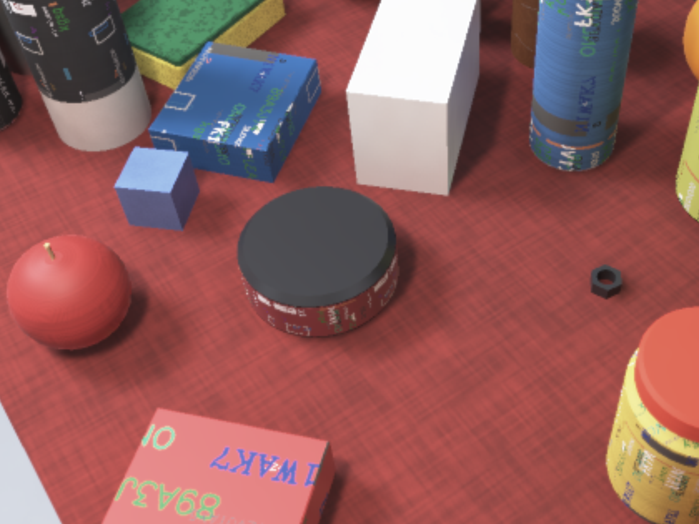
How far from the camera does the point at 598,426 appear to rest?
1.537 ft

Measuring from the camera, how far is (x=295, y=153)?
0.611 metres

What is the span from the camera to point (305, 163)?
23.79 inches

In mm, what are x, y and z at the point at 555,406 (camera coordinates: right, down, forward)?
(104, 73, 478)

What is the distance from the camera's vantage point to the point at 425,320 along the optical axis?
1.705 ft

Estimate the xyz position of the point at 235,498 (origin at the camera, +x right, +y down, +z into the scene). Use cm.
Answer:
(-4.9, 10.4, 43.2)

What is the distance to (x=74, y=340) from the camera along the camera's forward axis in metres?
0.502

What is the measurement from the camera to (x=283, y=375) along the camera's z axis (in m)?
0.506

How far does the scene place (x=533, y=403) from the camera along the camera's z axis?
0.481m

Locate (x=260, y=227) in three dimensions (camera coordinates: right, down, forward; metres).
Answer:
(-0.047, -0.019, 0.526)

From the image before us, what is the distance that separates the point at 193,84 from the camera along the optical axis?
2.024 ft

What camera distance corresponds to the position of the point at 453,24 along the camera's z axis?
565 mm
